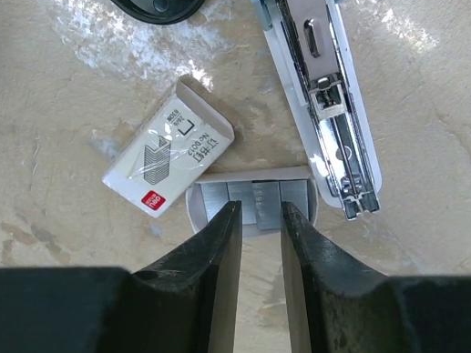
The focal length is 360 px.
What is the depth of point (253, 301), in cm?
21.6
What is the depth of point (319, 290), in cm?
6.1
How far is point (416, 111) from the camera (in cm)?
16.2
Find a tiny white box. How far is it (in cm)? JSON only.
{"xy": [187, 134], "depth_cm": 14.6}
